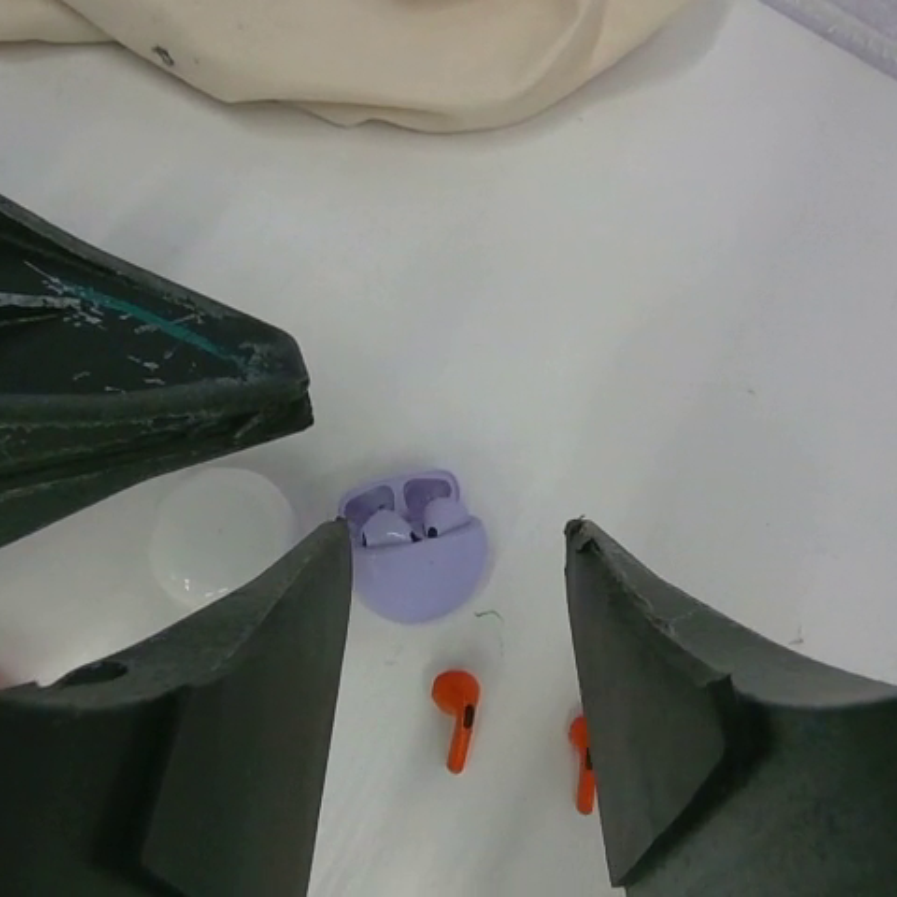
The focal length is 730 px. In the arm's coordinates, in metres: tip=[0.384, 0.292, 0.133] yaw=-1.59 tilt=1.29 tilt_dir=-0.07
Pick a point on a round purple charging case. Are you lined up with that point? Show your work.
Round purple charging case: pixel (415, 578)
Spot straight below the gripper: (398, 625)
Offset right in the image ≈ 0.004 m
Offset up in the image ≈ 0.013 m
Image right, in the arm's axes = (cos(yaw), sin(yaw)) = (cos(-1.59), sin(-1.59)) = (-0.019, -1.000)
Image up, in the arm's axes = (-sin(yaw), cos(yaw)) = (1.000, -0.019)
Move = offset right × image right + offset up × image up = 0.004 × (-0.019, -1.000) + 0.013 × (1.000, -0.019) = (0.013, -0.004) m
Target = tip + move = (0.384, 0.292) + (0.013, -0.004) = (0.397, 0.288) m
Distance to move = √(0.013² + (-0.004)²) = 0.014 m
Lined up (within 0.02 m)? 0.014 < 0.02, so yes
